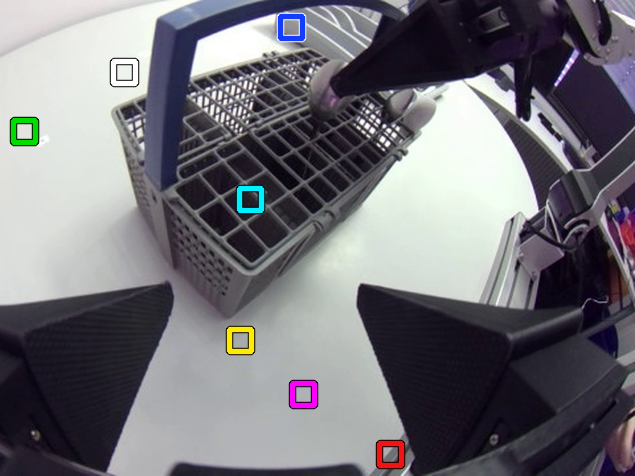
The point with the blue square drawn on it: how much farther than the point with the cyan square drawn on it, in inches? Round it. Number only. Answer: 13
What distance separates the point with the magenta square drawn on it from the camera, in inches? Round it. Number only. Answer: 9
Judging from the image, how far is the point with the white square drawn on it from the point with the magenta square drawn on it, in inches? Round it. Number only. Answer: 19
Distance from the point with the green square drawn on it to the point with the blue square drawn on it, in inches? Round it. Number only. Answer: 20
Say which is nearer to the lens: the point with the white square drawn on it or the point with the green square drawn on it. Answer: point with the green square drawn on it
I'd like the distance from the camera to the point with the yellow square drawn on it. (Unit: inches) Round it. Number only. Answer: 9
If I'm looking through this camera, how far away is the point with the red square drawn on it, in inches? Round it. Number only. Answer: 9
